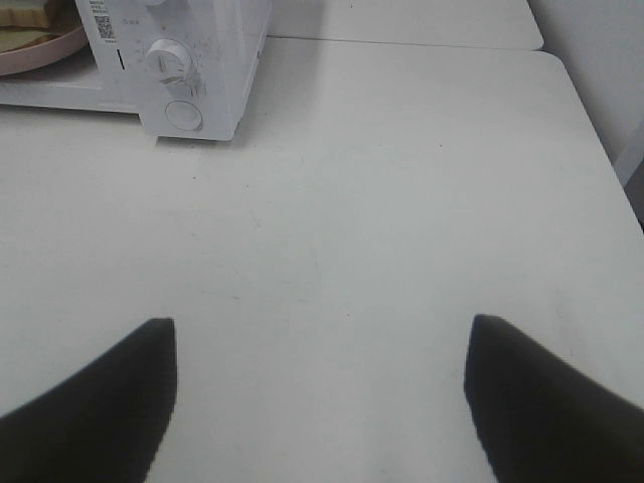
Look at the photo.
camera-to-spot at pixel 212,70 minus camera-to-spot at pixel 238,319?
Compared with the spot at pixel 238,319, the spot at pixel 212,70 is farther from the lens by 6 centimetres.
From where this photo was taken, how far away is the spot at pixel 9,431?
The distance from the camera to the spot at pixel 9,431 is 7 centimetres.
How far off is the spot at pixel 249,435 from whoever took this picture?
In camera coordinates, the spot at pixel 249,435 has a depth of 34 centimetres.
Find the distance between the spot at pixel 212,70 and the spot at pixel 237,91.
Measured point to point, the spot at pixel 212,70 and the spot at pixel 237,91 are 6 centimetres apart.
